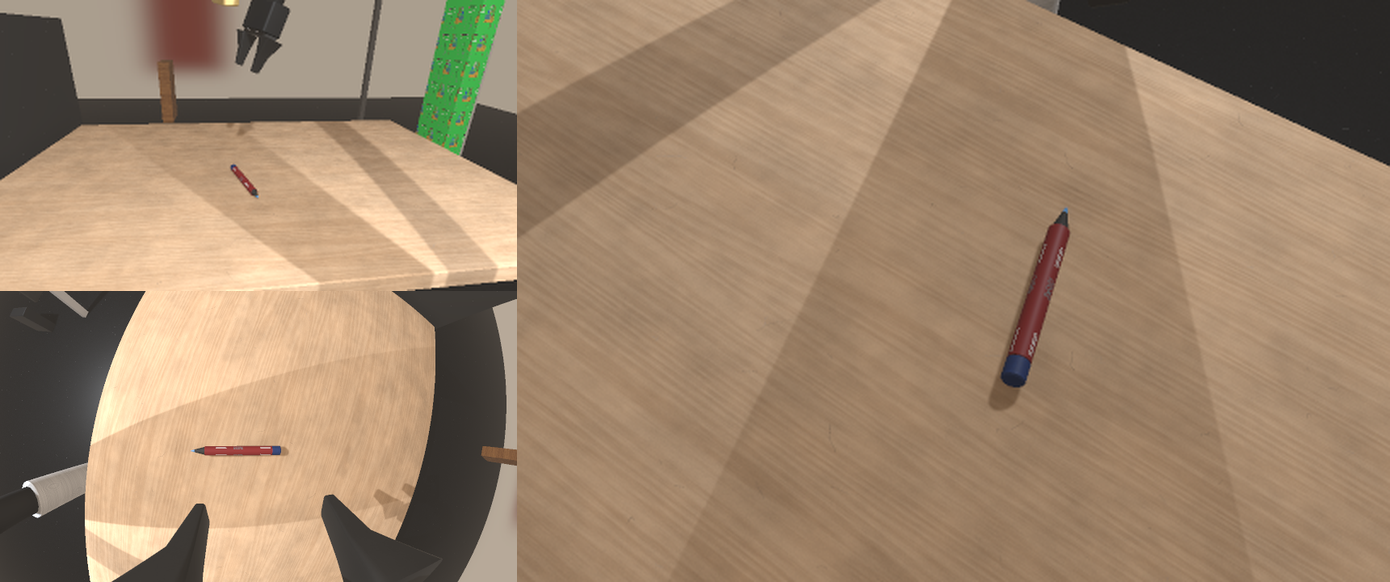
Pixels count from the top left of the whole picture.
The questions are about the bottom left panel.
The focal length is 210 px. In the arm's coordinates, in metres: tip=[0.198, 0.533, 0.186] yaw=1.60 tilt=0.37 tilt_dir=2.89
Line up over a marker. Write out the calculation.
Marker: pixel (238, 450)
Where the gripper would land: (240, 453)
Offset right in the image ≈ -0.002 m
Offset up in the image ≈ 0.006 m
Image right, in the arm's axes = (cos(yaw), sin(yaw)) = (cos(1.60), sin(1.60)) = (-0.029, 1.000)
Image up, in the arm's axes = (-sin(yaw), cos(yaw)) = (-1.000, -0.029)
Move = offset right × image right + offset up × image up = -0.002 × (-0.029, 1.000) + 0.006 × (-1.000, -0.029) = (-0.006, -0.002) m
Goal = tip + move = (0.198, 0.533) + (-0.006, -0.002) = (0.192, 0.531) m
Distance to move = √((-0.006)² + (-0.002)²) = 0.006 m
Lined up before moving (within 0.02 m)? 0.006 < 0.02, so yes
